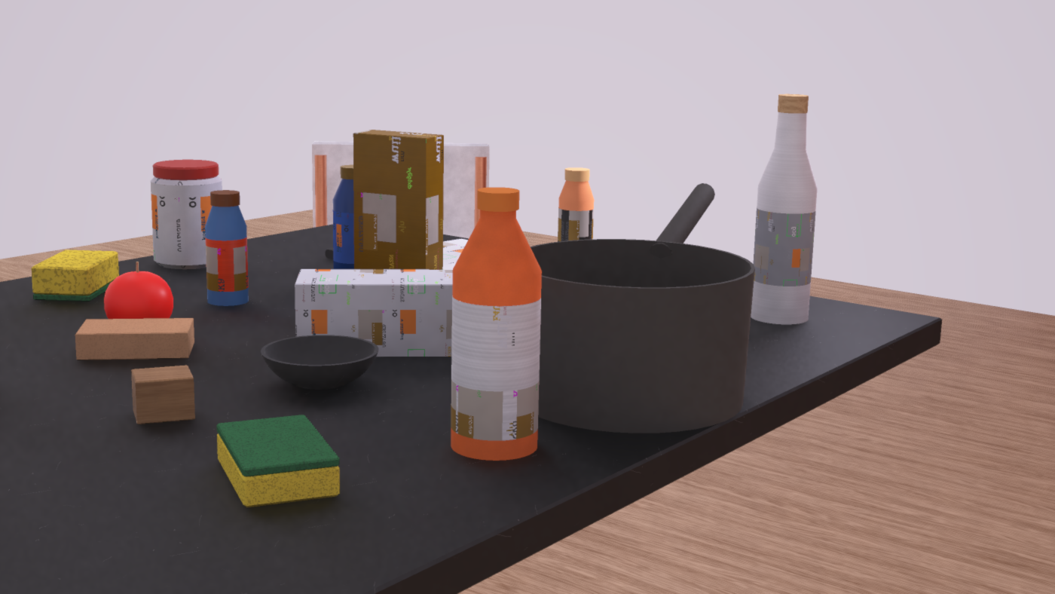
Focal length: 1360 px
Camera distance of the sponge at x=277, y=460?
approx. 88.8 centimetres

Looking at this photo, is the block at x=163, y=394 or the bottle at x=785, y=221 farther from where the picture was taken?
the bottle

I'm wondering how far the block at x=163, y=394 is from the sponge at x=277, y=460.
approx. 19.3 centimetres

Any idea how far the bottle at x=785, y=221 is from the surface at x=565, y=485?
approx. 53.7 centimetres

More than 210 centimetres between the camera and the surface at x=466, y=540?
nope

